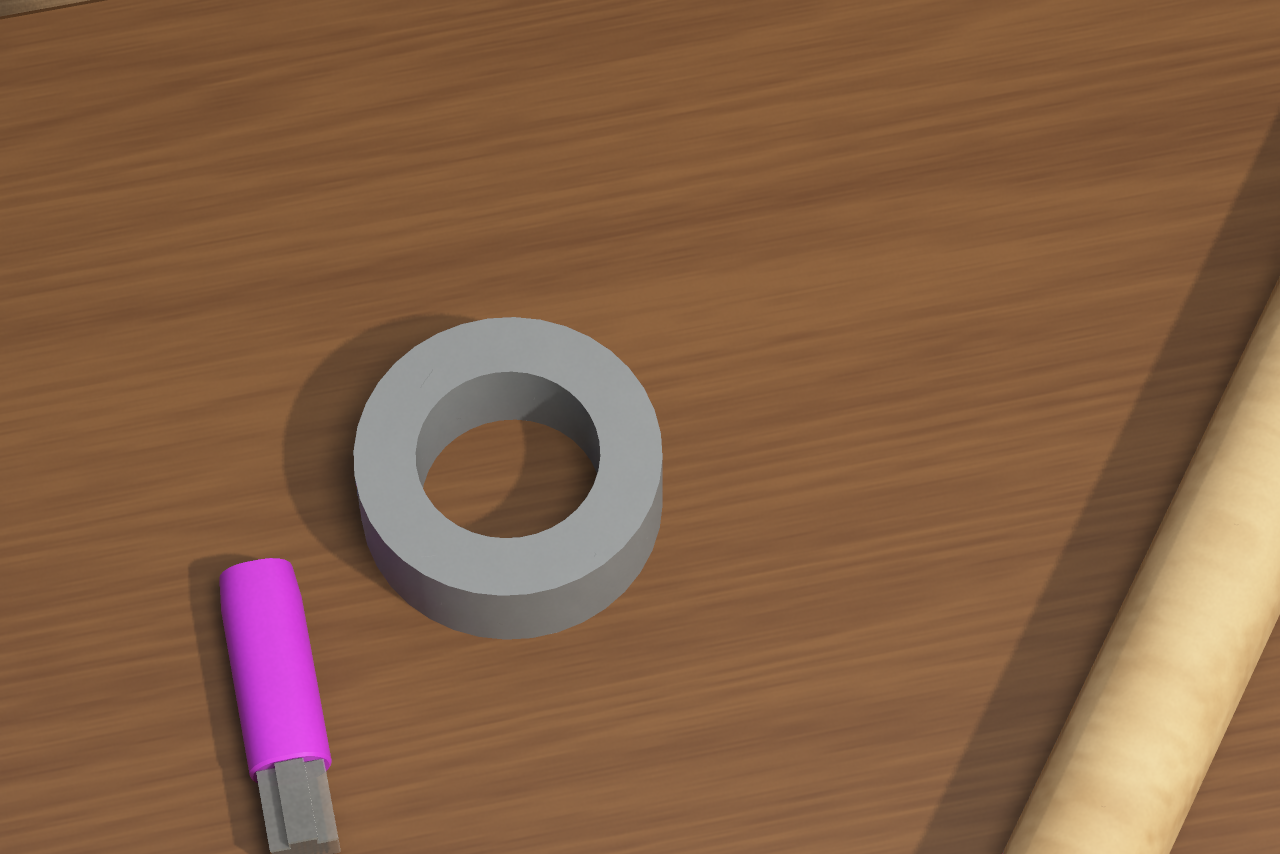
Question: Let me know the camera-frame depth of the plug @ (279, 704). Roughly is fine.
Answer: 70 centimeters

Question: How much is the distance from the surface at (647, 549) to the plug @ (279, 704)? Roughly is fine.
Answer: 7 centimeters

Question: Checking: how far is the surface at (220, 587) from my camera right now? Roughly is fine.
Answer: 71 centimeters

